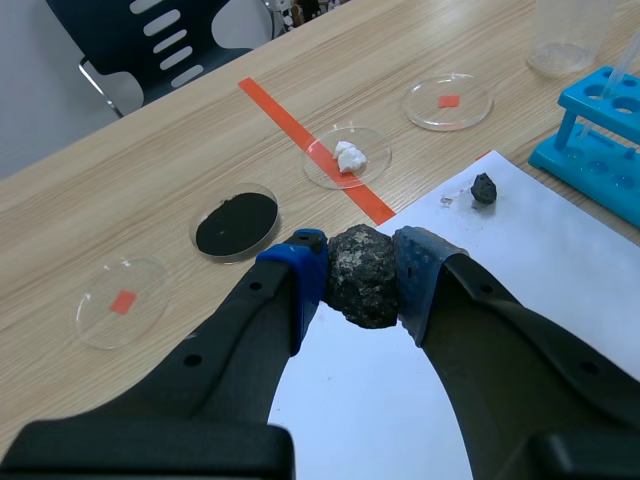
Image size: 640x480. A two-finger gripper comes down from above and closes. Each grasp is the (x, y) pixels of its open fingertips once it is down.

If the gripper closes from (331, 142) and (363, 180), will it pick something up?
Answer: Yes

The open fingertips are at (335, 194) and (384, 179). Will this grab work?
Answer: No

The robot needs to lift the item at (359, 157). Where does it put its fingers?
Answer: [[327, 165], [373, 152]]

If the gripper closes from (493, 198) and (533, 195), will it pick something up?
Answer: No

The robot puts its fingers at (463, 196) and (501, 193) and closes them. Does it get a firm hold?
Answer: Yes

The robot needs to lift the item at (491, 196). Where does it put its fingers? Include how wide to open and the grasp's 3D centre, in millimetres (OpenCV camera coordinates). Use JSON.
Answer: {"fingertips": [[458, 193], [509, 199]], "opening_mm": 42, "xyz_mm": [137, -44, 337]}

